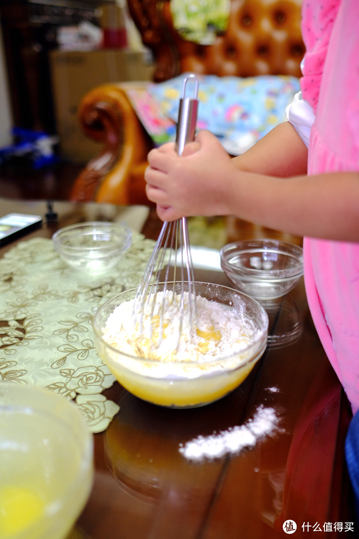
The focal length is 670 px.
The estimated width of the glass bowl with white powder @ (184, 355) is 0.16 m.
The physical width of the cardboard box comes out to 0.51 m.
Seen from the camera, the cardboard box lies at a depth of 3.35 m.
